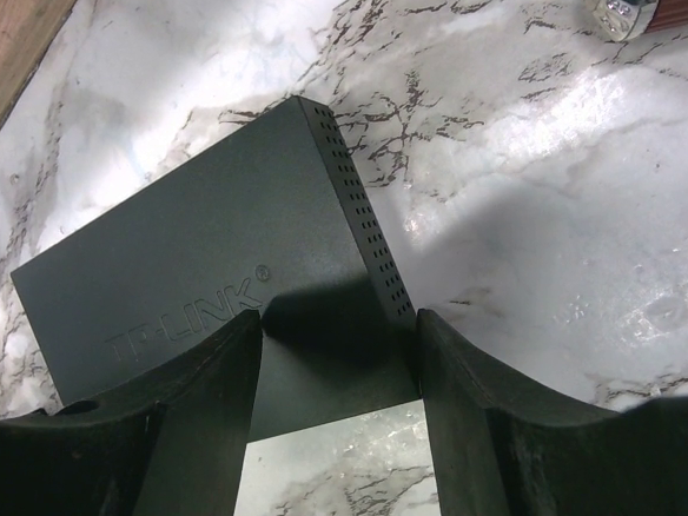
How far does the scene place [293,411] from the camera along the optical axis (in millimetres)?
154

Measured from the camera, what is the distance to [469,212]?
0.487ft

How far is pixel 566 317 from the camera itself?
141 mm

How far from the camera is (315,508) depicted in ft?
0.622

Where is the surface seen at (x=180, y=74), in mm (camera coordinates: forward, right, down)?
(185, -65, -73)

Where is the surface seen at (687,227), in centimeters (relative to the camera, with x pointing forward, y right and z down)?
(12.5, 9.6, -0.8)

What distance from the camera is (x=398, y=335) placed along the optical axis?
13.7cm

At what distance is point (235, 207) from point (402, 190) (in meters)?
0.055

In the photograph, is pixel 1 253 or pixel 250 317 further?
pixel 1 253

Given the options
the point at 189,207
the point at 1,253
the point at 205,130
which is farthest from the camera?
the point at 1,253

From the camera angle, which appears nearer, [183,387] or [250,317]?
[183,387]

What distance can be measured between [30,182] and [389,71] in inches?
7.35

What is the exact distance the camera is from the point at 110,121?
0.203m

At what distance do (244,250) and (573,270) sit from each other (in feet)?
0.338

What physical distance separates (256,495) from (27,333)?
0.151 metres

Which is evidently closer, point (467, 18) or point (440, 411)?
point (440, 411)

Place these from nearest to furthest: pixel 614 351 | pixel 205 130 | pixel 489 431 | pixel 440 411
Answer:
pixel 489 431
pixel 440 411
pixel 614 351
pixel 205 130

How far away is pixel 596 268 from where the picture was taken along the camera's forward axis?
0.136 meters

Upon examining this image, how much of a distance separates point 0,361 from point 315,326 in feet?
0.714

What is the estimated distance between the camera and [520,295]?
14.6 centimetres

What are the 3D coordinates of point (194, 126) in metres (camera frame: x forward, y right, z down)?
(0.186, -0.059, -0.052)

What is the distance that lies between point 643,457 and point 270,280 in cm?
12.3

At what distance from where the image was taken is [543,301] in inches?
5.64
